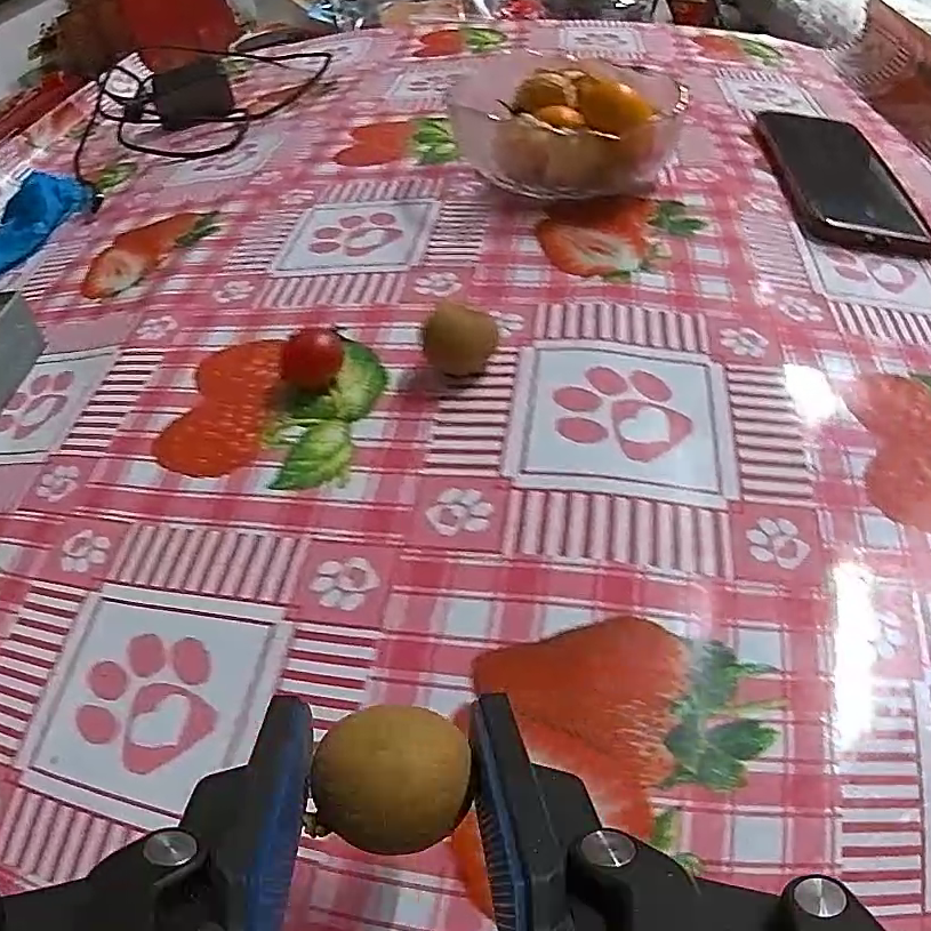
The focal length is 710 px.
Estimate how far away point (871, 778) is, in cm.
13.9
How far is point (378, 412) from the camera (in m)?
0.243
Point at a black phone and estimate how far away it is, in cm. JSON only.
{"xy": [847, 184], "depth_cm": 28.2}
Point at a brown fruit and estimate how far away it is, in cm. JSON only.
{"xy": [460, 338], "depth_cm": 23.0}
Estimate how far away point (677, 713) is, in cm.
16.1
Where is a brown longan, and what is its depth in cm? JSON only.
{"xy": [392, 778], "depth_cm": 10.0}
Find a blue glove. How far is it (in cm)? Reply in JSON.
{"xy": [32, 222], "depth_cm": 41.1}
